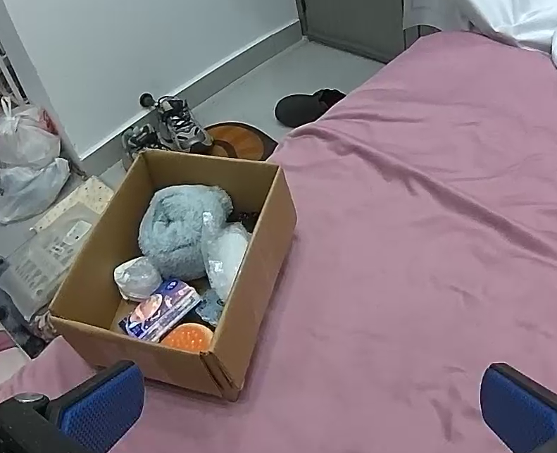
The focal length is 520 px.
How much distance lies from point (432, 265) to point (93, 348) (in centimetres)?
30.5

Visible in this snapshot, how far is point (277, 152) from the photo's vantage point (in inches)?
24.52

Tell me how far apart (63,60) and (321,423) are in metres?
1.190

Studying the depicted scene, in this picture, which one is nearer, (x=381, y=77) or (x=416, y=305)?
(x=416, y=305)

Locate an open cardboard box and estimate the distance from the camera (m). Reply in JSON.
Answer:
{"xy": [253, 261], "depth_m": 0.416}

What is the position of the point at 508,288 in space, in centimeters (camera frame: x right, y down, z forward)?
(19.9, 5.3, 42.4)

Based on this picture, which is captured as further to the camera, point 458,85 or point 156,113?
point 156,113

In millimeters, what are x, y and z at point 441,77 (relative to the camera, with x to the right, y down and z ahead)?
(213, -199, 653)

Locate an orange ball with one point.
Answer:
[186, 337]

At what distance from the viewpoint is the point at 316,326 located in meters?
0.451

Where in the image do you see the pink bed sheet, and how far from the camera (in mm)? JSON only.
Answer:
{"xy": [507, 268], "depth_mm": 438}

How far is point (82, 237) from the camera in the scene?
1170mm

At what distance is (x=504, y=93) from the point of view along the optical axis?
60.3cm

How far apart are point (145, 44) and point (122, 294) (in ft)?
3.597

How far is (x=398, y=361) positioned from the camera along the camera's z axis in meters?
0.408

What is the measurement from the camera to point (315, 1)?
1.628m

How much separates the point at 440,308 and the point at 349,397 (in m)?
0.110

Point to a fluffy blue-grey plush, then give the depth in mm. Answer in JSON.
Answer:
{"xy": [179, 225], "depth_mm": 461}

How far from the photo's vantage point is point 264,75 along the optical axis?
163.3cm

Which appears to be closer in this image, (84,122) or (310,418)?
(310,418)

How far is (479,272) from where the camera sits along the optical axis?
17.49 inches
